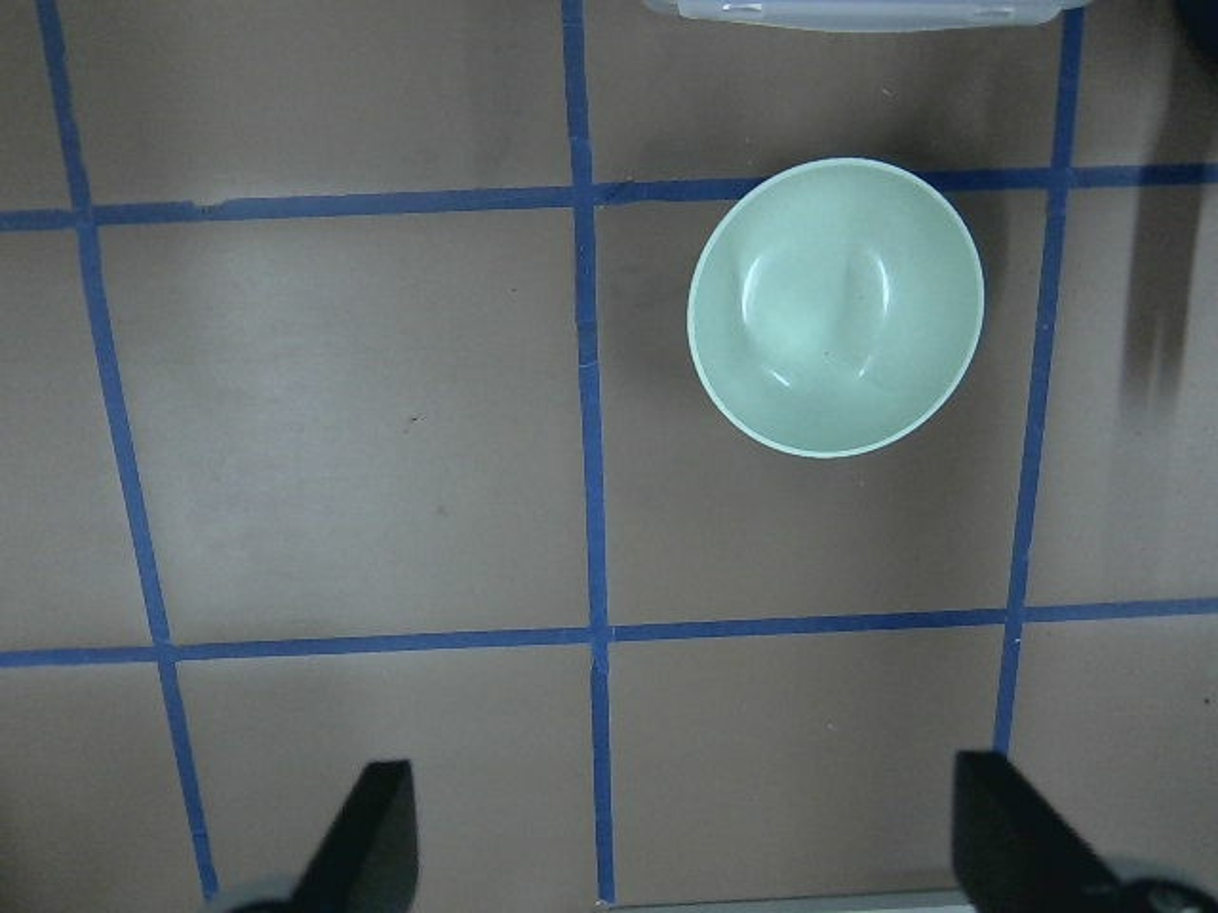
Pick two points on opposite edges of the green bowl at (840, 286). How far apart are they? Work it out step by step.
Real size ~ 13.4 cm
Edges: (726, 416), (943, 200)
Apparent size = sqrt((943 - 726)**2 + (416 - 200)**2) = 306 px
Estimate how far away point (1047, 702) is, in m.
0.53
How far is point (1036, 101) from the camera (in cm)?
43.1
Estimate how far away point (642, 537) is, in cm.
48.9
